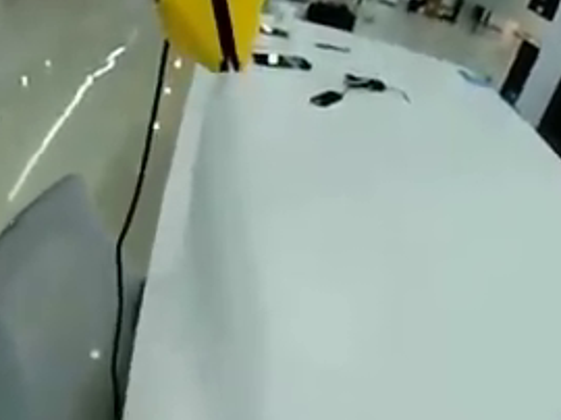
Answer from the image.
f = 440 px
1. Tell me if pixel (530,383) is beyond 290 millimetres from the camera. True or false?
True
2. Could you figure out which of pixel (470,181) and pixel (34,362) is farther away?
Pixel (470,181)
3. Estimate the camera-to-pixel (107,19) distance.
4032 millimetres
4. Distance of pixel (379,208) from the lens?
729 millimetres
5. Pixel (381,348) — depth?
500 millimetres
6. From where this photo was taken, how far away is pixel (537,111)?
2852 millimetres
